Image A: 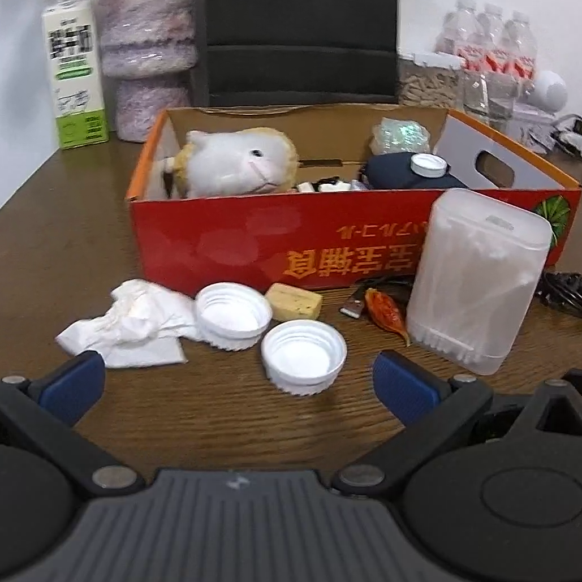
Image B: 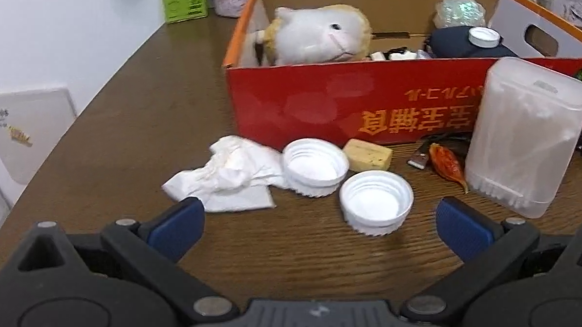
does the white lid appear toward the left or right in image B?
right

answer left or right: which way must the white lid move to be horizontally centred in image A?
left

